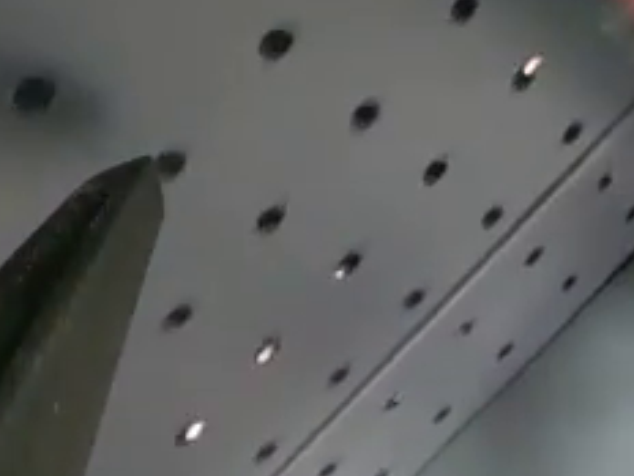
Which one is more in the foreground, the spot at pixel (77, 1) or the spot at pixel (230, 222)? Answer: the spot at pixel (77, 1)
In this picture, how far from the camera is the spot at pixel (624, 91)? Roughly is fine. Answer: 19 centimetres
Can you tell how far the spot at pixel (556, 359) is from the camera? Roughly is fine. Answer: 24 centimetres
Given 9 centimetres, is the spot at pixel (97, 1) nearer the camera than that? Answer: no
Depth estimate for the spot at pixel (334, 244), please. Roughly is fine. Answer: 17 centimetres
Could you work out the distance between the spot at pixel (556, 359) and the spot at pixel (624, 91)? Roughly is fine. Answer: 8 centimetres
